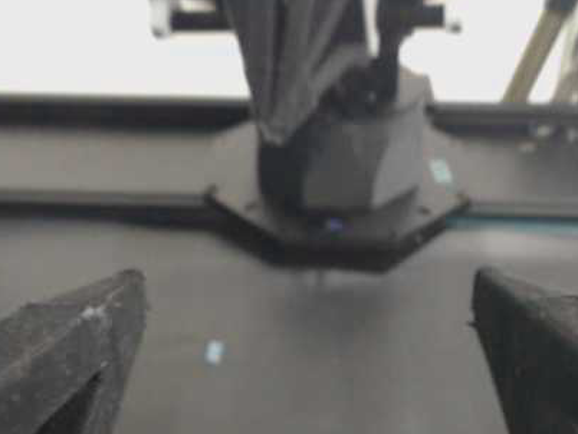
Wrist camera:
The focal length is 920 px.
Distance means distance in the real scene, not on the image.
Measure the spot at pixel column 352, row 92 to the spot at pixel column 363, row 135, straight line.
Around 3 cm, point to point.
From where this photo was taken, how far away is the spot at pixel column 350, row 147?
Depth: 57 cm.
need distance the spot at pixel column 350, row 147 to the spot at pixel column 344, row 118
My estimate is 2 cm.
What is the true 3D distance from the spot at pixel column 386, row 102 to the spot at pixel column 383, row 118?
approx 1 cm
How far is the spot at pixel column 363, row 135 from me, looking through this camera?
I'd estimate 56 cm.
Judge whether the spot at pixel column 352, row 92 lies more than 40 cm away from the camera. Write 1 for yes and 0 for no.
1
